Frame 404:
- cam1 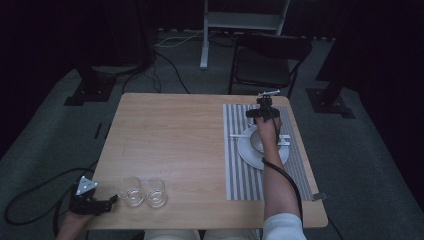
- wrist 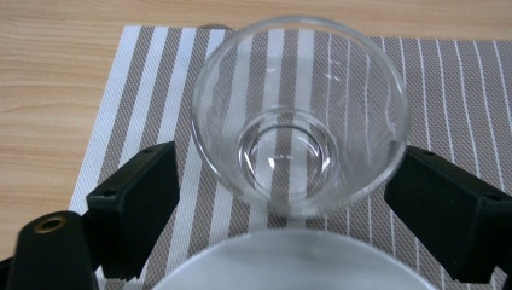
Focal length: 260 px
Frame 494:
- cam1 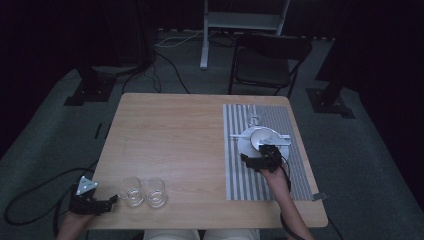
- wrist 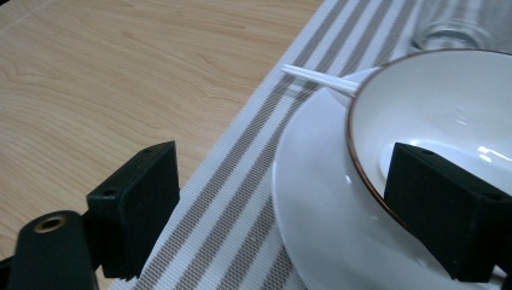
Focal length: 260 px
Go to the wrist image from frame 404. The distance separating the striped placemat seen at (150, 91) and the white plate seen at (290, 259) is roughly six inches.
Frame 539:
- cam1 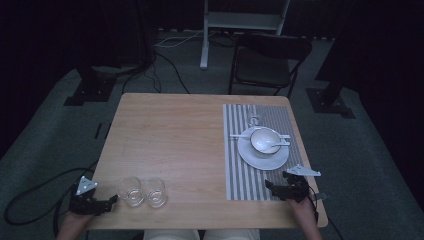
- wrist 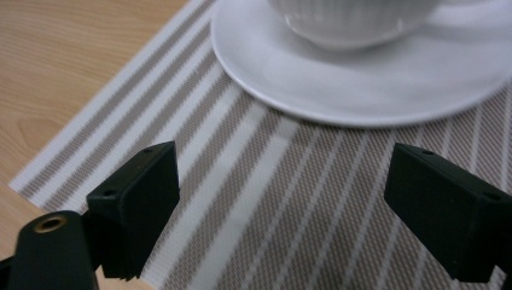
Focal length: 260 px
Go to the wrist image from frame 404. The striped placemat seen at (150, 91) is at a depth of eight inches.
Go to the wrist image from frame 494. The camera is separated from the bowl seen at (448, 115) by six inches.
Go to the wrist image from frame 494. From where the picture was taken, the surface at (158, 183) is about three inches away.
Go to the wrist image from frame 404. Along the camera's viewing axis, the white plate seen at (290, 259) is five inches out.
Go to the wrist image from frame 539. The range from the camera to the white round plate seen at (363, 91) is six inches.
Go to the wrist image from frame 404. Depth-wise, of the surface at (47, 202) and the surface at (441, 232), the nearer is the surface at (441, 232).
